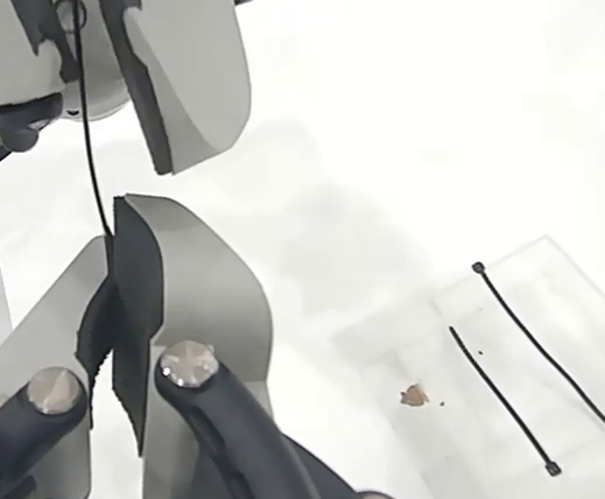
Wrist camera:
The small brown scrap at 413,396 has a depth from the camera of 0.344 m.
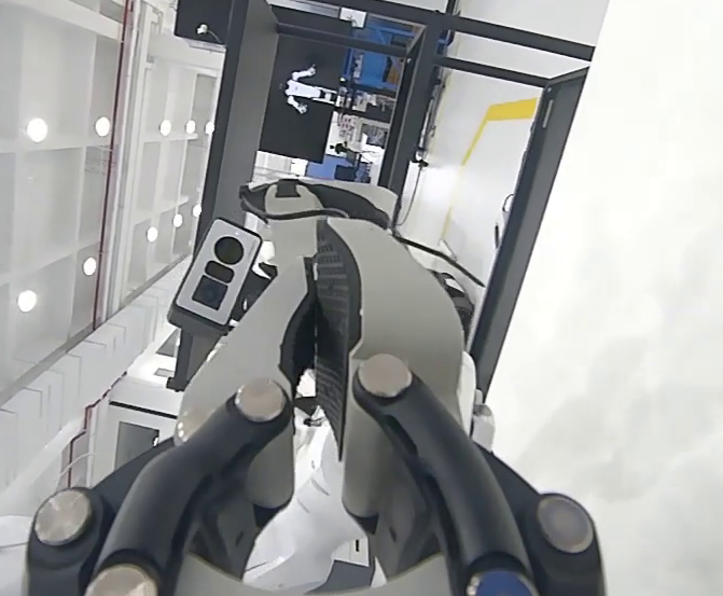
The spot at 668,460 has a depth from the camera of 0.351 m.
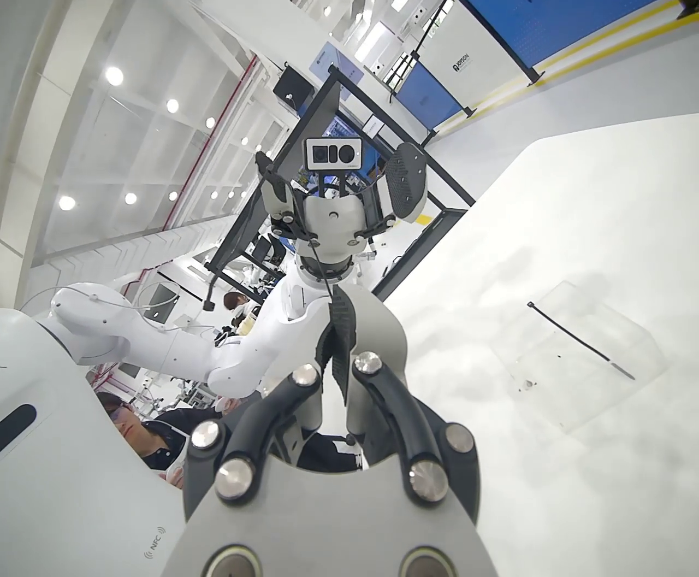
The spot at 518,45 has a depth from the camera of 2.291 m.
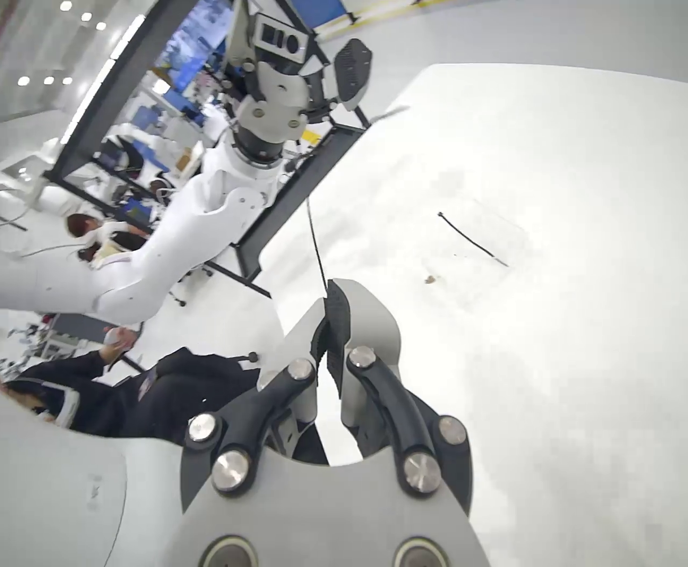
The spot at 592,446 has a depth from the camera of 0.181 m.
